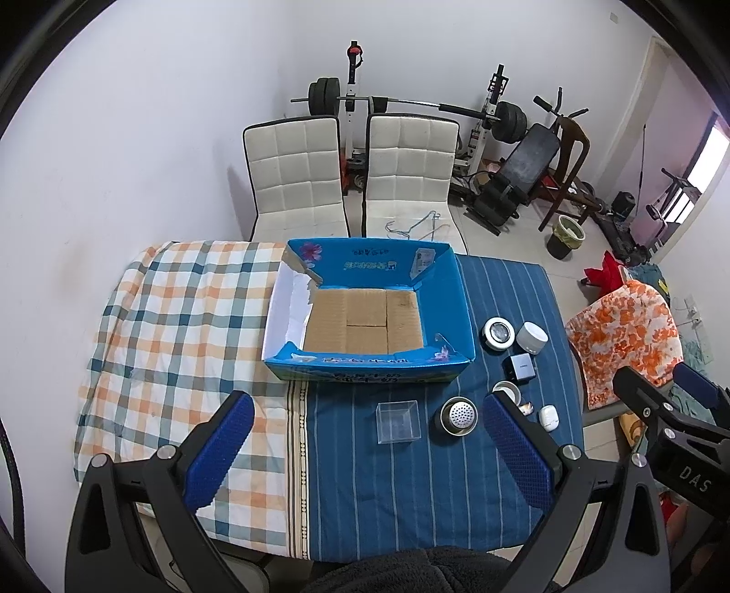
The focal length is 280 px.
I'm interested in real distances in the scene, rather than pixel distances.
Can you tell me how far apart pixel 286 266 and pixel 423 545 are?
538mm

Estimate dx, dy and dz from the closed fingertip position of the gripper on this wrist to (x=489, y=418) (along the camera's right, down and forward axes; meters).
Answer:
(0.050, 0.010, -0.032)

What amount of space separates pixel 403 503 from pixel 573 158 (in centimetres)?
230.0

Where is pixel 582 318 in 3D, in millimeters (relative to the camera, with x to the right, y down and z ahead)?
(835, 39, 838)

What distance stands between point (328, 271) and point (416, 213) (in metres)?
0.767

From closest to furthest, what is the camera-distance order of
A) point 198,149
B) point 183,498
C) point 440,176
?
1. point 183,498
2. point 198,149
3. point 440,176

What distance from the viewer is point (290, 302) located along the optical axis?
49.0 cm

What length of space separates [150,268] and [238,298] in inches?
11.45

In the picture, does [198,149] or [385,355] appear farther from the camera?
[198,149]

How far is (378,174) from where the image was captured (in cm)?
109.7

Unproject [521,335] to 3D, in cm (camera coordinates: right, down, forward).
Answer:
(32.3, 5.7, 51.4)

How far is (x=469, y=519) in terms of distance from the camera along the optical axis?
1.105 feet

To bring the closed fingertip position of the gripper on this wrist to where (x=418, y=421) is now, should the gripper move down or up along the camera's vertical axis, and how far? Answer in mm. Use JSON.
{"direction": "down", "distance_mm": 151}

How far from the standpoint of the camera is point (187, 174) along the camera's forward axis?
2.481ft

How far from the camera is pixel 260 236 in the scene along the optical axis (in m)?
1.097

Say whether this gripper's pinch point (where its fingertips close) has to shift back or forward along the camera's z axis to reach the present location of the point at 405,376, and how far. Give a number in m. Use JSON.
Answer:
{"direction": "forward", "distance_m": 0.294}

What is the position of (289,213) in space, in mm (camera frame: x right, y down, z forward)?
(-344, -424, 1160)

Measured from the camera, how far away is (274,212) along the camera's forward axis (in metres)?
1.161

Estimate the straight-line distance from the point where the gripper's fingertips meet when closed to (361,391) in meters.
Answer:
0.337

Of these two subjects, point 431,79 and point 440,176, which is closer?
point 440,176

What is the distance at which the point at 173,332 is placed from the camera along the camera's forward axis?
473 mm

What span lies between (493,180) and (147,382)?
79.82 inches

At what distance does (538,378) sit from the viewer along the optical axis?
484 millimetres

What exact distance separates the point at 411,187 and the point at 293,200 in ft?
1.741

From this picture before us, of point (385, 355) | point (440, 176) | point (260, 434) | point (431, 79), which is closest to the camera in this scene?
point (260, 434)

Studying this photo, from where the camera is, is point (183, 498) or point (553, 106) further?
point (553, 106)

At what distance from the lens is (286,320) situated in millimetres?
470
